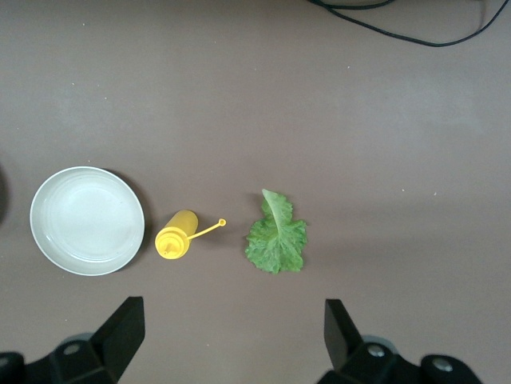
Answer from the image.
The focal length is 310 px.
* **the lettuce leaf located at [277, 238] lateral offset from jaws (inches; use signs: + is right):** 2.0
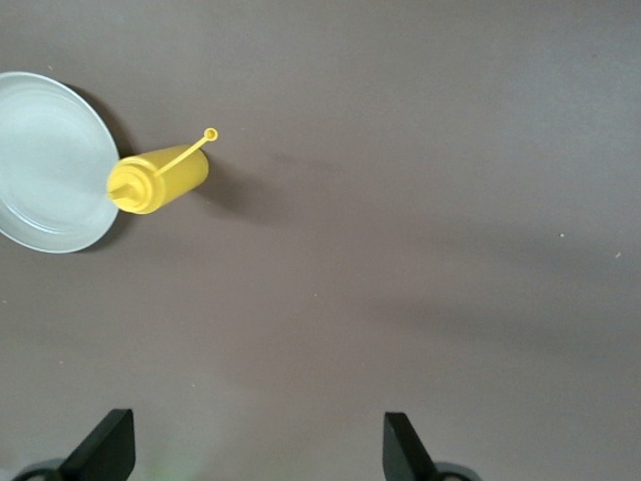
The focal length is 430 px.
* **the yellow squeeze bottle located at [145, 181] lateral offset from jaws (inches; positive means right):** -4.1
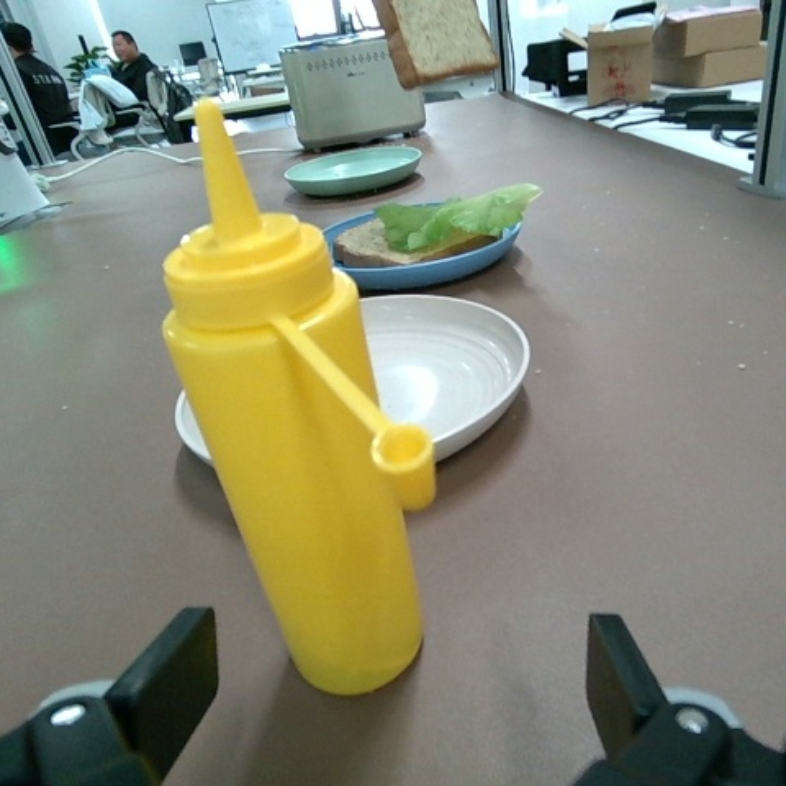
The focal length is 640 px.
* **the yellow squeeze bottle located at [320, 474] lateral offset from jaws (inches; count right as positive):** -0.8
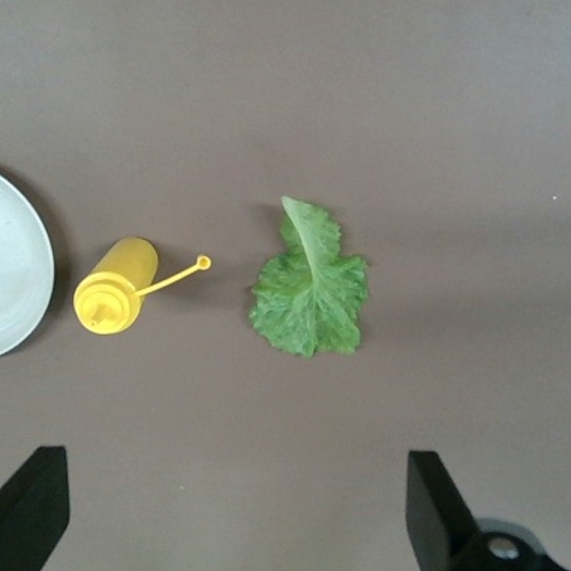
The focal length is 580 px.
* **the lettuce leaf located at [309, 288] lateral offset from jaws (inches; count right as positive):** 1.6
